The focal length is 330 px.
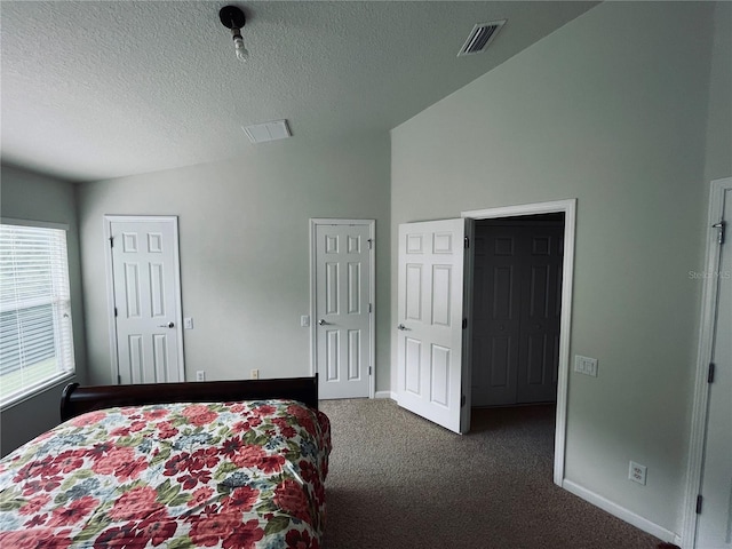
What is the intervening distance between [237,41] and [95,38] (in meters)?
0.69

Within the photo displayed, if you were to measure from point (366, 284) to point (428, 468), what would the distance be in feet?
6.34

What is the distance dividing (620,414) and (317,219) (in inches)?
122

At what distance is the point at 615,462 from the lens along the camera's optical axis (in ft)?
6.93

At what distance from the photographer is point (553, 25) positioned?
2.22 meters

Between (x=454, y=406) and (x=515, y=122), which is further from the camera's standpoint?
(x=454, y=406)

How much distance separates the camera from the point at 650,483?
1.97 m

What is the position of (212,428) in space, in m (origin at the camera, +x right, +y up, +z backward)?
(-0.83, -0.83, -1.78)

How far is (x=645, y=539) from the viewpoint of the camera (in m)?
1.94

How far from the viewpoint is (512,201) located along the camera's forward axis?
2.60m

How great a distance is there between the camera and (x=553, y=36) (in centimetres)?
228

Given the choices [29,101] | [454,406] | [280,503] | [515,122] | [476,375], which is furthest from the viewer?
[476,375]

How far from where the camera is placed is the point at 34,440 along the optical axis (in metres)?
1.67

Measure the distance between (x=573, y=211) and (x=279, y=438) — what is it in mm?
2305

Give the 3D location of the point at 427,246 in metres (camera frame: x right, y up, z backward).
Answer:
(0.60, 0.28, -3.25)

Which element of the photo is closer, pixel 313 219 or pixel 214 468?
pixel 214 468

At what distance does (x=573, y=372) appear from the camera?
229 cm

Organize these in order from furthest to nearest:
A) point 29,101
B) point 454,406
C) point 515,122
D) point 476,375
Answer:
1. point 476,375
2. point 454,406
3. point 515,122
4. point 29,101

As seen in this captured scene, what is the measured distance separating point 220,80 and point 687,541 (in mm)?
3850

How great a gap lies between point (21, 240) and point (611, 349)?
4.72 metres

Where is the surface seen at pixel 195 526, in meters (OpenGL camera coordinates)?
(-0.59, -0.87, -1.14)

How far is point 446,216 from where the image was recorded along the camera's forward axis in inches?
124

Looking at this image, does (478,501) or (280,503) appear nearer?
(280,503)
